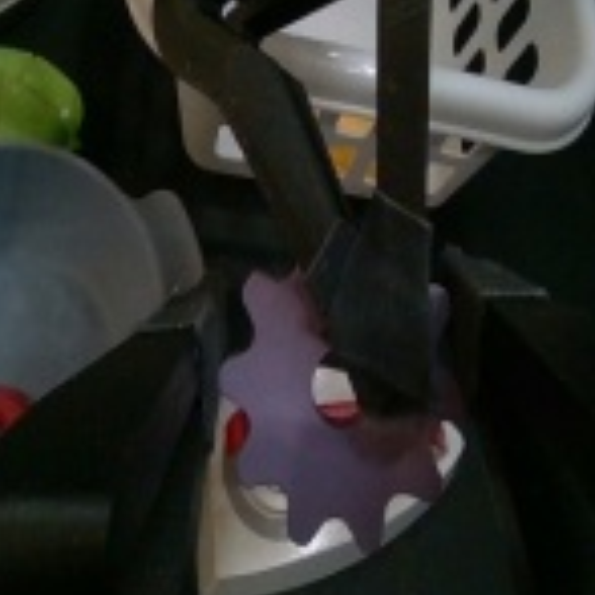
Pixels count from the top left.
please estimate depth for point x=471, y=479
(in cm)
31.1 cm.
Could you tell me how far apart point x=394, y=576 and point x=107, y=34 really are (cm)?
25.4 cm.
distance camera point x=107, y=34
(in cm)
34.1 cm.
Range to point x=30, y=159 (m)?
0.262 m.
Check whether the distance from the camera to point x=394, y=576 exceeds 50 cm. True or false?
False.
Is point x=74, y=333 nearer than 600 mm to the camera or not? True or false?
True.
